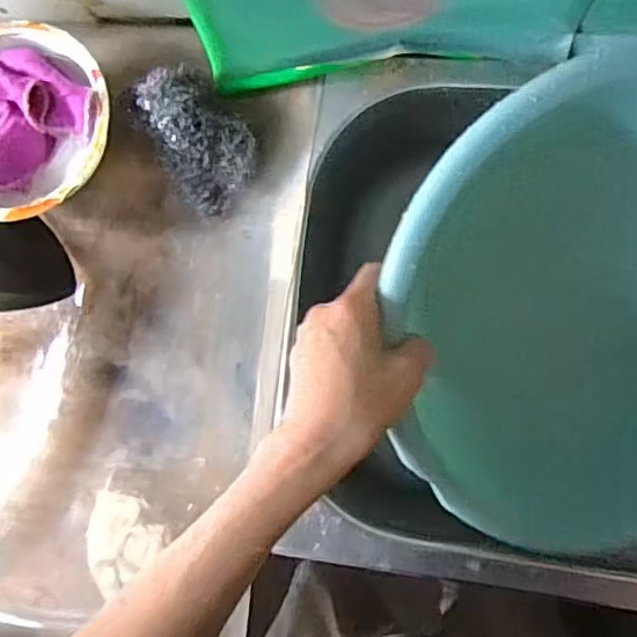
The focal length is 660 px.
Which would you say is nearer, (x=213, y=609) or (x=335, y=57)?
(x=213, y=609)

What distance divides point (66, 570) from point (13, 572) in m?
0.043

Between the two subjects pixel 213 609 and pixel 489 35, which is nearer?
pixel 213 609

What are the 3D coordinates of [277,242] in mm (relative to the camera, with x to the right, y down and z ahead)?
(-32, -61, 521)

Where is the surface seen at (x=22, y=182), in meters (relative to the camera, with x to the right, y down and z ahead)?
(-0.243, -0.113, 0.546)

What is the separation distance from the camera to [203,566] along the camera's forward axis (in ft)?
1.078

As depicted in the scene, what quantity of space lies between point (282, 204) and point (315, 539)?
0.839ft

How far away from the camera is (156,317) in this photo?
1.744ft

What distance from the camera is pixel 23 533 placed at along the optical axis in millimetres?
536

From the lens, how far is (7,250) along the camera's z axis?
0.553 meters

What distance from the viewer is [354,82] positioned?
1.686 feet

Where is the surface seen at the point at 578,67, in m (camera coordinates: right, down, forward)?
(0.143, -0.138, 0.351)

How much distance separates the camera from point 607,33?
0.487 meters

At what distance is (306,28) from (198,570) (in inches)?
15.04

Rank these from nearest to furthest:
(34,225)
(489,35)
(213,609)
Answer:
(213,609), (489,35), (34,225)

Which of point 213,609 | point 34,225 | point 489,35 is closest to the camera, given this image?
point 213,609

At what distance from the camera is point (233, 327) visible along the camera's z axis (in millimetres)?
519

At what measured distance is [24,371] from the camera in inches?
21.30

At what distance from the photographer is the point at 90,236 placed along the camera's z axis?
0.545m

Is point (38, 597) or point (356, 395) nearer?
point (356, 395)

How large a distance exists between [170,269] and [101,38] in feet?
0.677

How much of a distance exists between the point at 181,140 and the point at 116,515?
292mm

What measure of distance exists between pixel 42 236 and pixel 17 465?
0.194 metres
